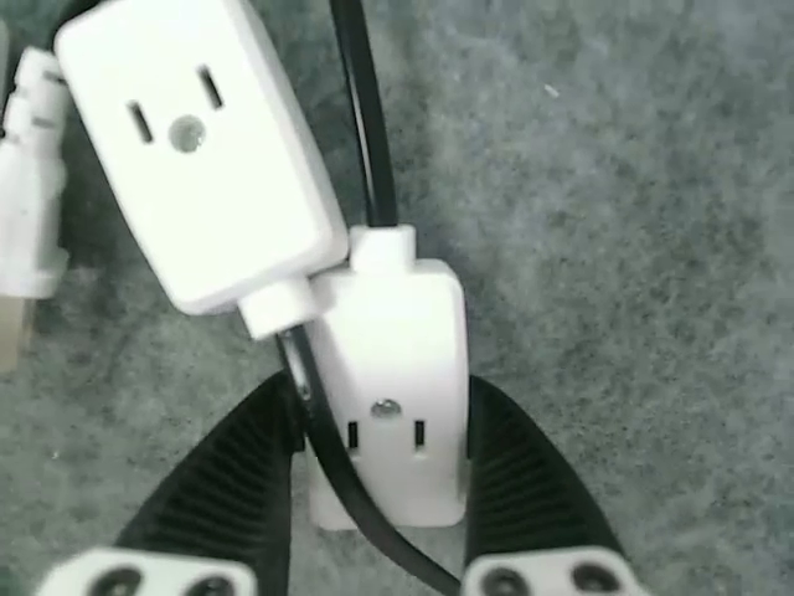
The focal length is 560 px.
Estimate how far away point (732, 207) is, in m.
0.123
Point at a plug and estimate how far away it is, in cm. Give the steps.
Position in the image: (390, 350)
Opposite edges: (322, 380), (467, 373)
Size in the image = sqrt((467 - 322)^2 + (380 - 373)^2) = 145 px
Actual size ≈ 3.1 cm
Distance = focal length * actual size / size in the image = 560 * 3.1 / 145 = 12.0 cm
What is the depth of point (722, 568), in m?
0.144
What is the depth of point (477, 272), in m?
0.125
